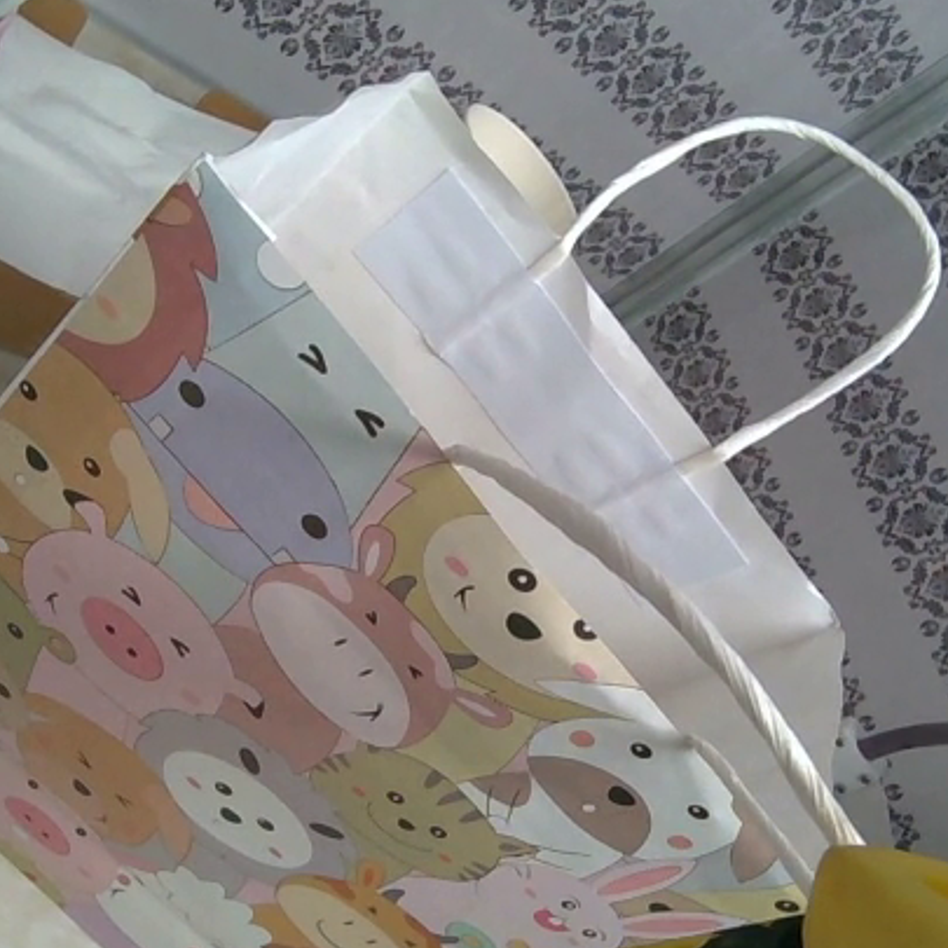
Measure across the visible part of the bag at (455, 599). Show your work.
True span ≈ 20.1 cm
Opposite edges: (107, 277), (791, 910)
Apparent span = √((791 − 107)² + (910 − 277)²) = 932 px
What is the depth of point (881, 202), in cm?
86.1
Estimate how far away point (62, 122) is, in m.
0.478
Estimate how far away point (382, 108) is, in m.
0.243
